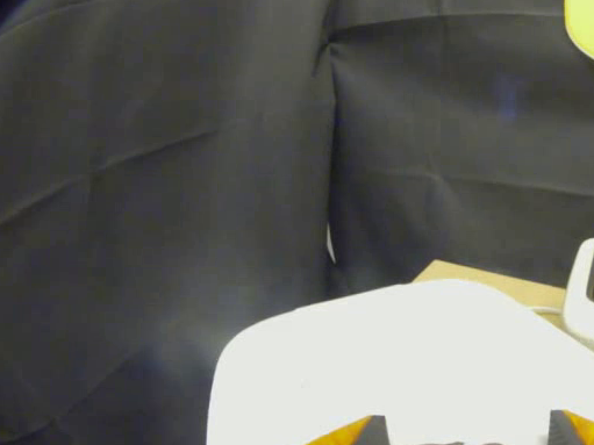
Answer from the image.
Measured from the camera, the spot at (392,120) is 794 mm away.
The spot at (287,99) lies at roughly 784 mm from the camera.
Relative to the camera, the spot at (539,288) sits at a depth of 572 mm.
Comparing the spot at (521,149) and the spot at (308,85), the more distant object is the spot at (308,85).
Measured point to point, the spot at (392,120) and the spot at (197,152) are 428 mm apart.
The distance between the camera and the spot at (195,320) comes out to 766 mm.
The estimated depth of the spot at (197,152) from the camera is 714 mm.
